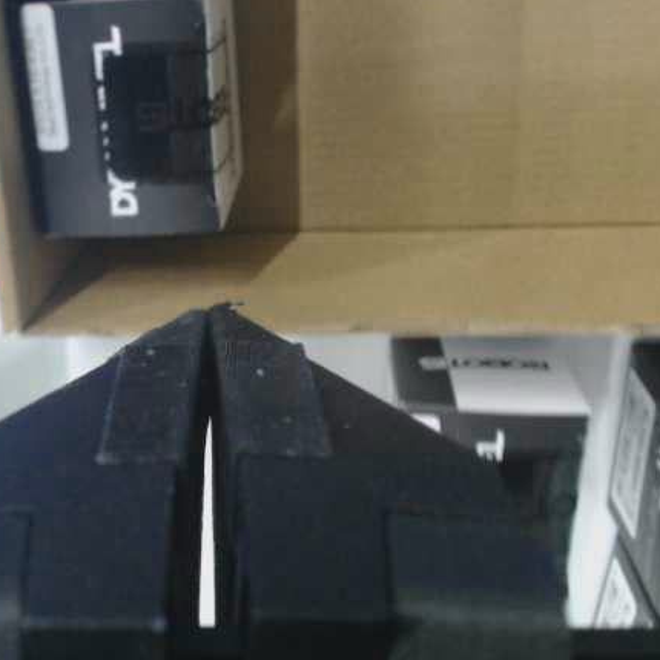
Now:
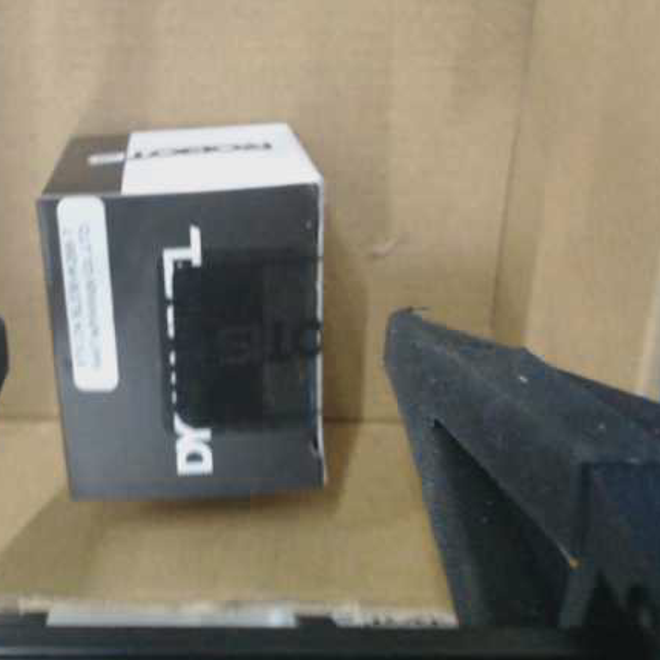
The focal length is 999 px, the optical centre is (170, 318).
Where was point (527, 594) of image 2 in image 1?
on the gripper
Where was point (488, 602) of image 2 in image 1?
on the gripper
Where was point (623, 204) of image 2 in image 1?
out of view
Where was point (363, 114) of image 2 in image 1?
out of view
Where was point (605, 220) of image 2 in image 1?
out of view
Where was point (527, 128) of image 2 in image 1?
out of view
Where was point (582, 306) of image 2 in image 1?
out of view
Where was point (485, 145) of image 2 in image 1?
out of view
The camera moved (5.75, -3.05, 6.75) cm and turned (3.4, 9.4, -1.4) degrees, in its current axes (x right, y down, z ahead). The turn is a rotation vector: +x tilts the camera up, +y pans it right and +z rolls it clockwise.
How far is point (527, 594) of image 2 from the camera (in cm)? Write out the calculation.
In image 1: it moves with the camera, so can't triangulate
Depth ≈ 11.8 cm
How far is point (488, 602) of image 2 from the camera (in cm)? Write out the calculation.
In image 1: it moves with the camera, so can't triangulate
Depth ≈ 12.4 cm
